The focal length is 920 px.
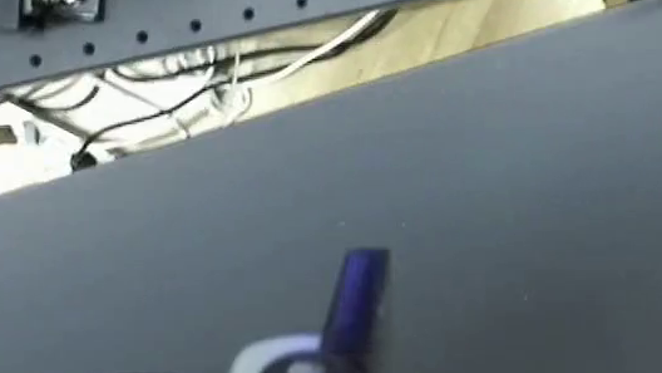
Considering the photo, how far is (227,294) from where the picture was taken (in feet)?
1.804

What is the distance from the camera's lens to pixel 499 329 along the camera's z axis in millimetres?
536

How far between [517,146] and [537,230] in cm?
5.1

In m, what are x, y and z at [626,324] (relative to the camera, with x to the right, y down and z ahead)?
(0.175, 0.082, 0.527)

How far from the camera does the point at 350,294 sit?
14.0cm

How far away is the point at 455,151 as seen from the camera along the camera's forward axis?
1.719ft

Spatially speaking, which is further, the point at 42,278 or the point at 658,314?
the point at 42,278

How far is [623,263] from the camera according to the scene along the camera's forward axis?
0.522m

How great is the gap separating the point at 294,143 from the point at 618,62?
191mm

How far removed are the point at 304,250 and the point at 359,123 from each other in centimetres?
8.0

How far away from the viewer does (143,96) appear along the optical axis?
1.426m

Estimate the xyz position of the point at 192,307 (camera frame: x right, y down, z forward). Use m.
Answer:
(-0.078, 0.070, 0.553)

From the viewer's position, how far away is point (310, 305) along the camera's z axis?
21.48 inches

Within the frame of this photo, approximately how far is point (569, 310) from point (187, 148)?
0.789 feet

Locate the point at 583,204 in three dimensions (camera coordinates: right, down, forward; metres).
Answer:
(0.146, 0.010, 0.519)

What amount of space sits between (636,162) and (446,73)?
0.121m

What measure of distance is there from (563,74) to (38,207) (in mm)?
309

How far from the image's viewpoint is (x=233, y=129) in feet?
1.762

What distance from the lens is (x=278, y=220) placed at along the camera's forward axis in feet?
1.774
